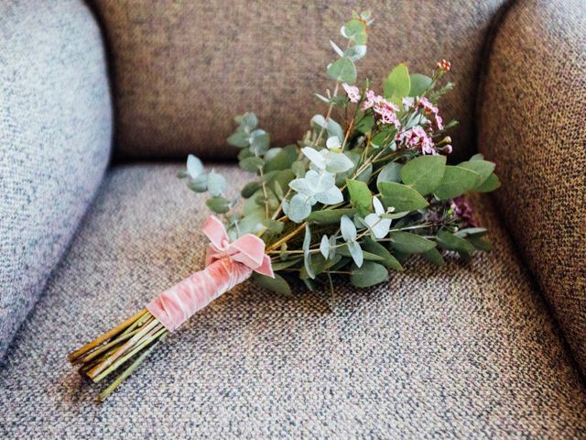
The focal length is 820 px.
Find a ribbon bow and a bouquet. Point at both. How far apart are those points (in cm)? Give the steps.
Ribbon bow: at (236, 247), depth ≈ 72.2 cm
Bouquet: at (321, 202), depth ≈ 69.6 cm
Offset in the image plane ≈ 8.4 cm
Depth offset = 72.2 - 69.6 = 2.6 cm
Total distance = √(offset in the image plane² + depth offset²) = √(8.4² + 2.6²) = 8.8 cm
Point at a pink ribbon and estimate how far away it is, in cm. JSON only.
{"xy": [213, 276], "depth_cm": 72.7}
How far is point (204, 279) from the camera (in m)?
0.725
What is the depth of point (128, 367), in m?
0.706
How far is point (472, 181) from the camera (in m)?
0.727
